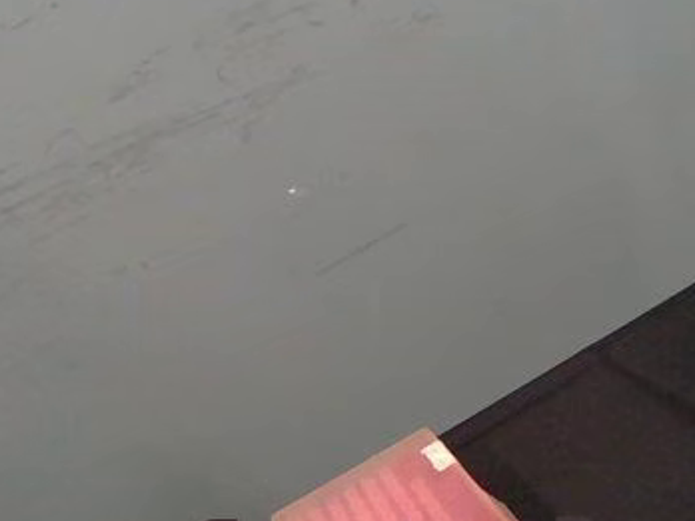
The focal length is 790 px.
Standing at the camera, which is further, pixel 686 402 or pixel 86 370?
pixel 86 370

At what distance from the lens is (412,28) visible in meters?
0.74

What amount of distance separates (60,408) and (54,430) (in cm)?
2.1

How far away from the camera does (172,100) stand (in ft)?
2.24

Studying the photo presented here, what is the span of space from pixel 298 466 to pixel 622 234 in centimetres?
43.5

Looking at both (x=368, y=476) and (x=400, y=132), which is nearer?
(x=368, y=476)

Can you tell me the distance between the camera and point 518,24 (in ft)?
2.53

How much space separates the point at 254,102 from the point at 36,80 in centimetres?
18.3

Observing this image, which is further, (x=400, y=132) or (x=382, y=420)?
(x=382, y=420)

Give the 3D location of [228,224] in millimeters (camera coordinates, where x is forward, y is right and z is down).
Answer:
(724, -109, -33)

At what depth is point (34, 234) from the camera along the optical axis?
0.67m

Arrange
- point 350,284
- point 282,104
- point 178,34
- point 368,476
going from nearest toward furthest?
point 368,476 < point 178,34 < point 282,104 < point 350,284

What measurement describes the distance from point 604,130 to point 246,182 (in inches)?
15.32

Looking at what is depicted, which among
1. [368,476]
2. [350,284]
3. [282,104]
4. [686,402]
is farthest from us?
[350,284]

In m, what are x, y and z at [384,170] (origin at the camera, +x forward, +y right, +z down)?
(0.764, 0.036, -0.087)

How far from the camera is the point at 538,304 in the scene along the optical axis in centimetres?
86.1

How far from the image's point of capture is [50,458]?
71.1 cm

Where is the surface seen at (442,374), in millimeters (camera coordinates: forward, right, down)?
(839, 101, 121)

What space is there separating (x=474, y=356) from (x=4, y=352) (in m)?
0.46

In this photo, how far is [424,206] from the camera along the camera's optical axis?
0.79 m

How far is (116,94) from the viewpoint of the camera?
66.7 centimetres

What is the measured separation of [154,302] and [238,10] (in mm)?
270

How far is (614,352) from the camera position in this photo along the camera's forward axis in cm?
42.4
